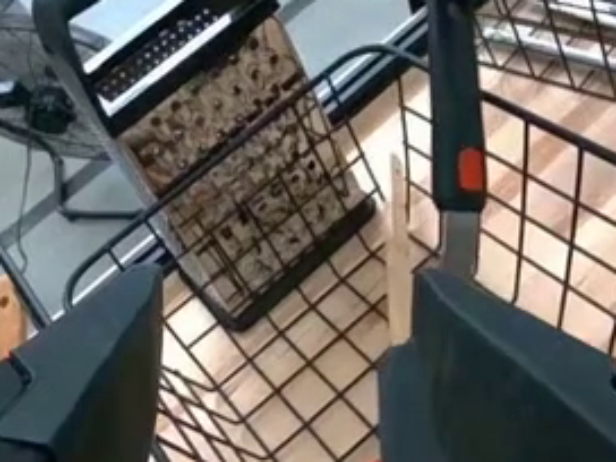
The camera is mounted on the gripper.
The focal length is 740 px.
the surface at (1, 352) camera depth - 414 millimeters
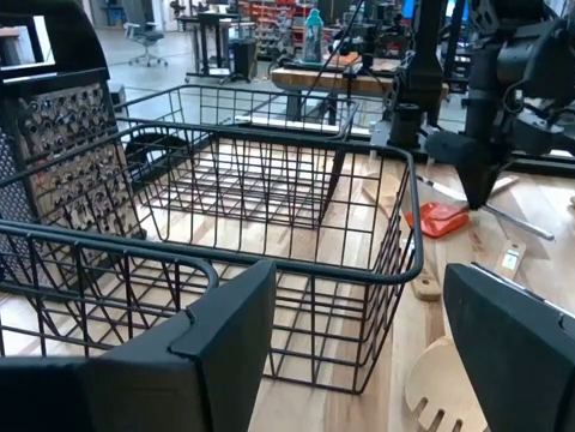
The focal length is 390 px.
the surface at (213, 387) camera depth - 64 millimeters
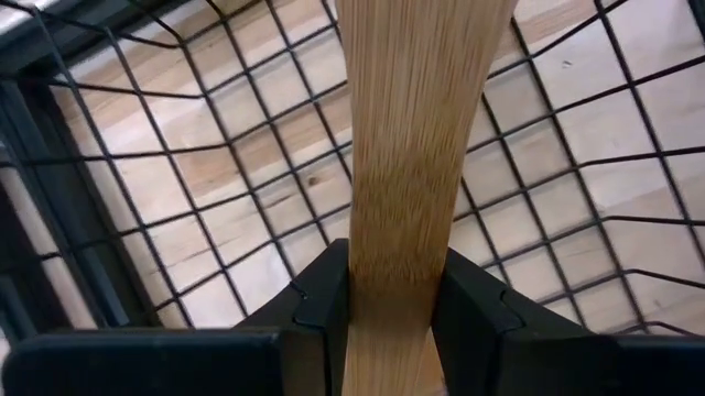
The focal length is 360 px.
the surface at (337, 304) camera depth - 73 millimeters
